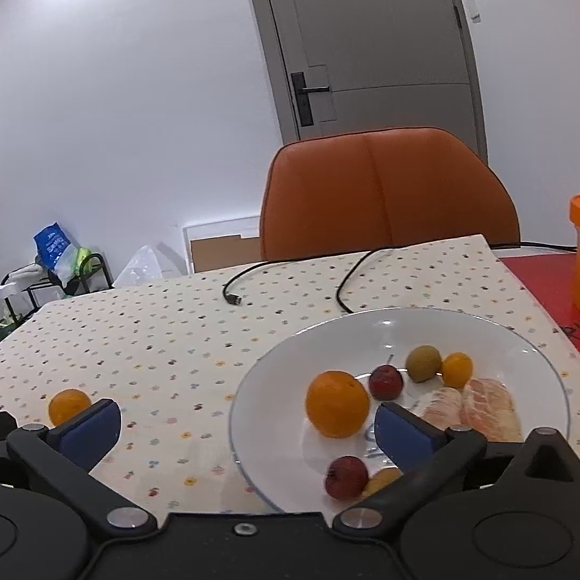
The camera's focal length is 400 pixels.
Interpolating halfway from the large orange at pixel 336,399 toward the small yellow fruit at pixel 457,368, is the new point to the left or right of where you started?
right

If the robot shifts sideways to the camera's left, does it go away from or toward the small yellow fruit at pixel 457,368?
away from

